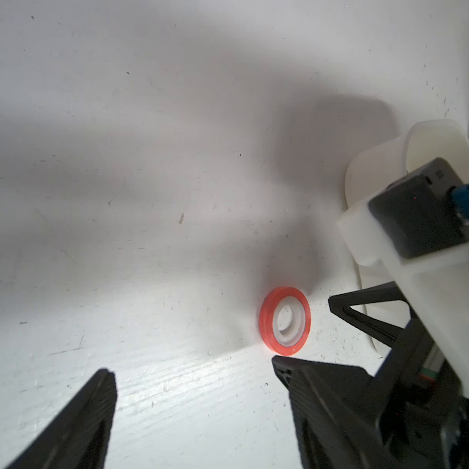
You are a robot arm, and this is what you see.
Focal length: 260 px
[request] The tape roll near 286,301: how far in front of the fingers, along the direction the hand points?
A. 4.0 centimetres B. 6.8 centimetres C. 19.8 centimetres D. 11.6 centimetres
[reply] D.
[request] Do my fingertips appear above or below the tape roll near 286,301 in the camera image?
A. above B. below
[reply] B.
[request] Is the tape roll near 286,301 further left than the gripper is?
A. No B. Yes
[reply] A.
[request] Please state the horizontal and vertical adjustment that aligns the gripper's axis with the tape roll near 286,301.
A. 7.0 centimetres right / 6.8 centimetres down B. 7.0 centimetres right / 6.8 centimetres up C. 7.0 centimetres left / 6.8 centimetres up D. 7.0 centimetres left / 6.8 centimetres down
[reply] A.
